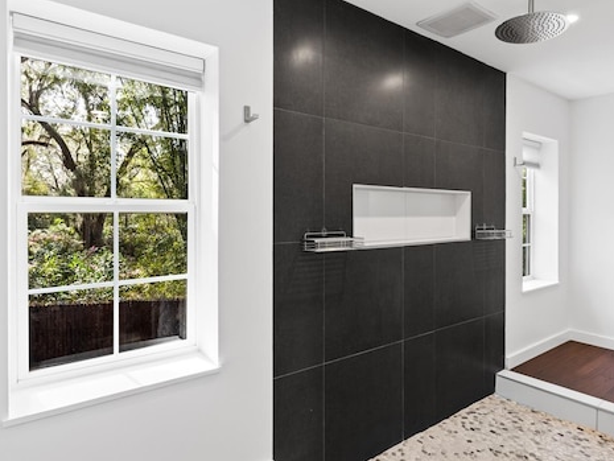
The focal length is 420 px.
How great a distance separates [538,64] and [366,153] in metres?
1.87

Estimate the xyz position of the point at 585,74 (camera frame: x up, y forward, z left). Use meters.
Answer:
(1.29, 3.60, -2.29)

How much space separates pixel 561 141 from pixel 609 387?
235 cm

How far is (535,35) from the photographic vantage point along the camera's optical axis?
222 cm

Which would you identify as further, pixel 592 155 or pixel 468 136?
pixel 592 155

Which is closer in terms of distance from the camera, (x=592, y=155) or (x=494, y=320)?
(x=494, y=320)

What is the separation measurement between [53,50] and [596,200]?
15.7 feet

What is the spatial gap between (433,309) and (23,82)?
2590 millimetres

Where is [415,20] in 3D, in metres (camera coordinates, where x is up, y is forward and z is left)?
(1.27, 2.56, -0.65)

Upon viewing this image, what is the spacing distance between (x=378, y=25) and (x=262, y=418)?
2.25 meters

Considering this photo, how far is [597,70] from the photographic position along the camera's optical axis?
3496mm

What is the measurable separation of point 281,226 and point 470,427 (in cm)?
192

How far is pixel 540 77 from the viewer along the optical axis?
3.68 metres

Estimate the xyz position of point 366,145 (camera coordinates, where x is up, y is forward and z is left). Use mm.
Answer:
(489, 2457, -338)

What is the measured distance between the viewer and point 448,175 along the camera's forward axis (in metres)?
3.00

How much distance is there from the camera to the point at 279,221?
81.2 inches

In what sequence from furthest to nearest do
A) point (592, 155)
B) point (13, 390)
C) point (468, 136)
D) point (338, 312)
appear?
point (592, 155) → point (468, 136) → point (338, 312) → point (13, 390)

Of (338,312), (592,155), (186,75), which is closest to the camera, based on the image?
(186,75)

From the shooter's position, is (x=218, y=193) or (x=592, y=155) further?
(x=592, y=155)

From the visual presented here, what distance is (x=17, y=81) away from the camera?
1.54 m

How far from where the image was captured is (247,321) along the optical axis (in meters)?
1.97

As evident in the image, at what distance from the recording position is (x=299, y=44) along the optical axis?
2.12 metres

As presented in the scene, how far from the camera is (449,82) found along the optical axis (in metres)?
2.99
